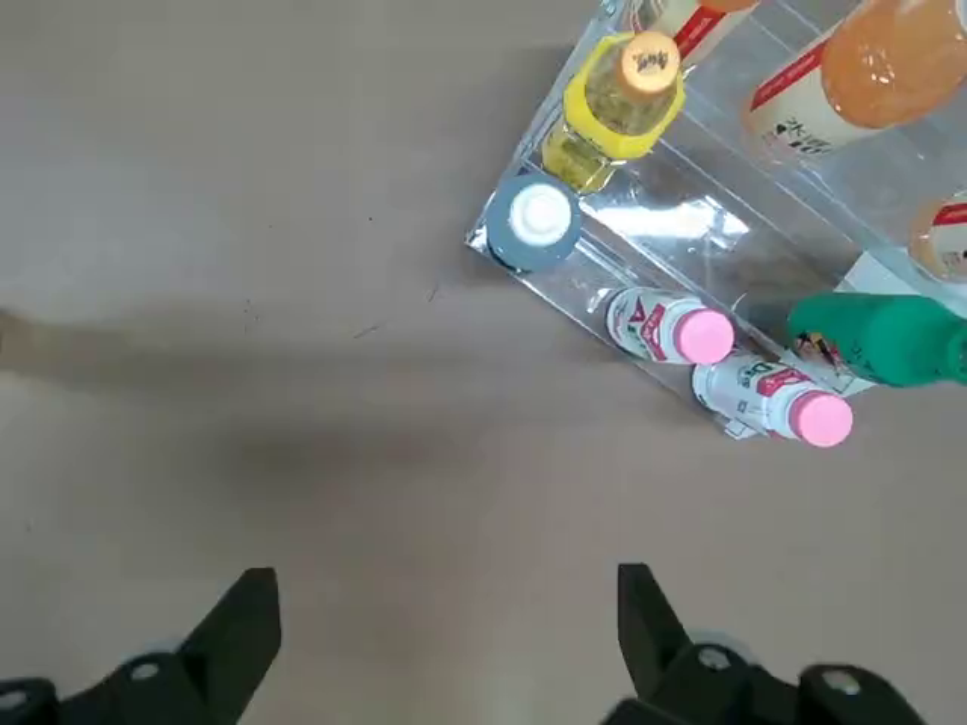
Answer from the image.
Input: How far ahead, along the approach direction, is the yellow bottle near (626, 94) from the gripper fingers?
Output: About 6.3 in
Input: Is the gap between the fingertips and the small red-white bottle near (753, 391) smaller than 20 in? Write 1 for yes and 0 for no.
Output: 1
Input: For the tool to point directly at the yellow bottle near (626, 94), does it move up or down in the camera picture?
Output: Up
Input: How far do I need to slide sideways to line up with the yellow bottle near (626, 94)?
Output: Right by 3.1 in
